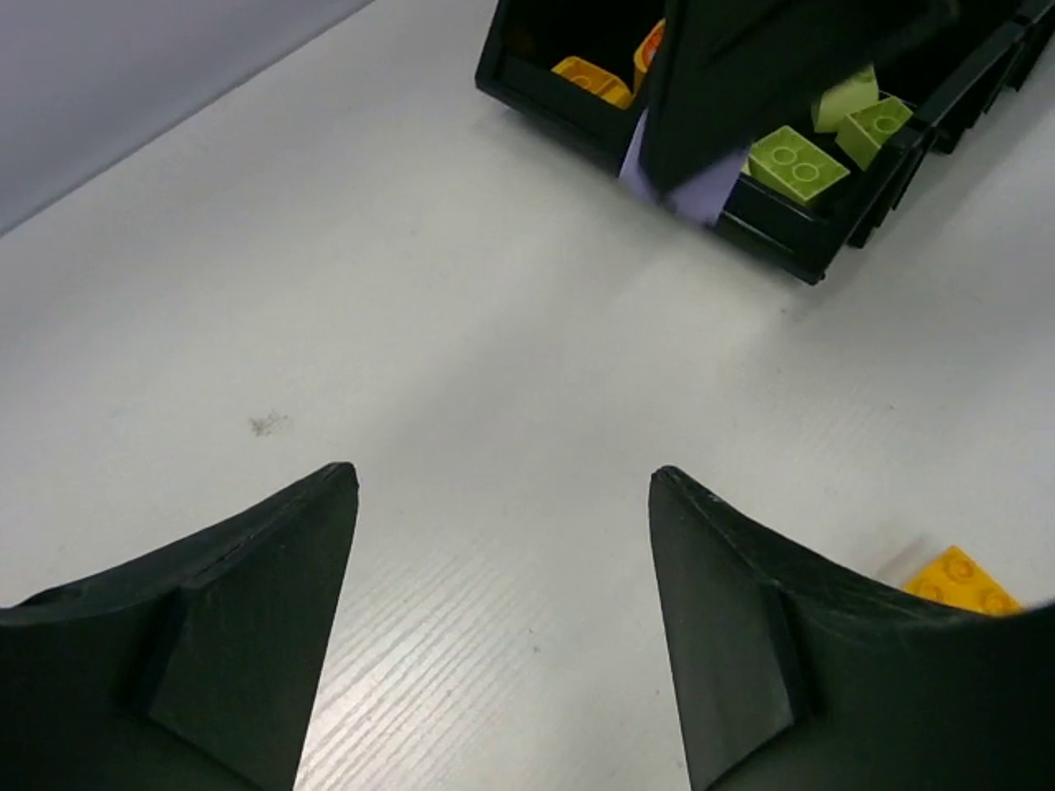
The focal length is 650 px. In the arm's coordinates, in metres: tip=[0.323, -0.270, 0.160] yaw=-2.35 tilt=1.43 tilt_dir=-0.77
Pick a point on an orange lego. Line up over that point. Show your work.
Orange lego: at (953, 580)
Going straight down, the gripper lands at: (548, 620)
Error right in the image ~ 0.155 m
Error up in the image ~ 0.005 m
Image right, in the arm's axes = (cos(yaw), sin(yaw)) = (cos(-2.35), sin(-2.35)) = (-0.703, -0.711)
Image up, in the arm's axes = (-sin(yaw), cos(yaw)) = (0.711, -0.703)
Move = error right * image right + error up * image up = 0.155 * (-0.703, -0.711) + 0.005 * (0.711, -0.703) = (-0.105, -0.114) m
Goal = tip + move = (0.323, -0.270) + (-0.105, -0.114) = (0.218, -0.384) m
Distance to move = sqrt((-0.105)**2 + (-0.114)**2) = 0.155 m
Lined up before the move (within 0.02 m)? 0.155 >= 0.02, so no
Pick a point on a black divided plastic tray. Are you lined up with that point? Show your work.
Black divided plastic tray: at (950, 78)
Going straight down, the gripper lands at: (548, 620)
Error right in the image ~ 0.190 m
Error up in the image ~ 0.207 m
Image right, in the arm's axes = (cos(yaw), sin(yaw)) = (cos(-2.35), sin(-2.35)) = (-0.703, -0.711)
Image up, in the arm's axes = (-sin(yaw), cos(yaw)) = (0.711, -0.703)
Move = error right * image right + error up * image up = 0.190 * (-0.703, -0.711) + 0.207 * (0.711, -0.703) = (0.014, -0.281) m
Goal = tip + move = (0.323, -0.270) + (0.014, -0.281) = (0.337, -0.551) m
Distance to move = sqrt(0.014**2 + (-0.281)**2) = 0.281 m
Lined up (within 0.02 m)? 0.281 >= 0.02, so no
